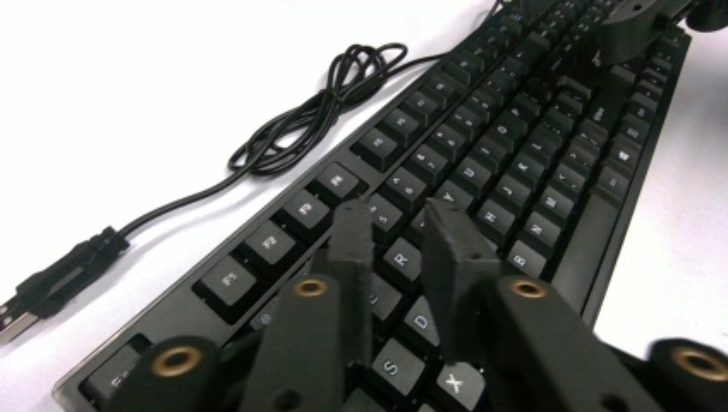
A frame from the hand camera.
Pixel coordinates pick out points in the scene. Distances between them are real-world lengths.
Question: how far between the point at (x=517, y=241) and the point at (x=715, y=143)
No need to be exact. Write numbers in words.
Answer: Two hundred five millimetres.

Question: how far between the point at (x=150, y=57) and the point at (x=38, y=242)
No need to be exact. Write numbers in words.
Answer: One hundred seventeen millimetres.

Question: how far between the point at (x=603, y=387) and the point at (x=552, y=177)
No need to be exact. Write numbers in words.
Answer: One hundred forty-nine millimetres.

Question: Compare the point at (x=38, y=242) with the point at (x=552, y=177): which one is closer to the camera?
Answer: The point at (x=38, y=242).

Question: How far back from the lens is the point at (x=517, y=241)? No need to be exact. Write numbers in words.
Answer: One hundred fifty-five millimetres.

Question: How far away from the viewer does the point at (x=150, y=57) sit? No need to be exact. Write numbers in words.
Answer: Two hundred six millimetres.

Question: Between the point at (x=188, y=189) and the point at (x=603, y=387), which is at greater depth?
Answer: The point at (x=188, y=189).

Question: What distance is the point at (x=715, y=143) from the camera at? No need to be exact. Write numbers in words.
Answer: Two hundred fifty millimetres.

